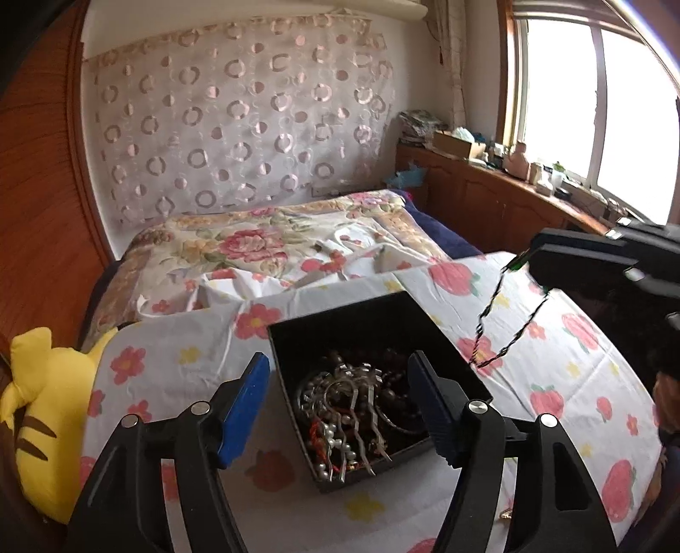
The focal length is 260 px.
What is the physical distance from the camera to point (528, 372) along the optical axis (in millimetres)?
218

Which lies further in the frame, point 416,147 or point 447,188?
point 416,147

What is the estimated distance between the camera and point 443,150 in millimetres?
1543

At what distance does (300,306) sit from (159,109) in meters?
1.90

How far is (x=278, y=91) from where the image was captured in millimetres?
1397

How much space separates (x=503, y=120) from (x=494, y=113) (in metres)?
0.10

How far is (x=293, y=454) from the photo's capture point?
16.9 centimetres

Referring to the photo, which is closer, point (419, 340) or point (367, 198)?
point (419, 340)

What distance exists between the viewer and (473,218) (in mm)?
1456

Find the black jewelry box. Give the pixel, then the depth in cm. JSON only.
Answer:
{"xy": [340, 340], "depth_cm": 22.6}

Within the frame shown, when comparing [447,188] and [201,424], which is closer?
[201,424]

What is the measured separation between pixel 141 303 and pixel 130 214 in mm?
1476

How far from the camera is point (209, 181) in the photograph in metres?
1.61

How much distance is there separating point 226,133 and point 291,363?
1844 mm

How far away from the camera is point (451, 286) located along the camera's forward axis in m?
0.33

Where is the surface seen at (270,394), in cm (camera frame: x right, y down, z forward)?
(-6.0, 9.2, 21.1)

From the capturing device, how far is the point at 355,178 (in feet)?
6.50

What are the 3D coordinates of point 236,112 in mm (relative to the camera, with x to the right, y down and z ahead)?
(-704, -1216, 1390)
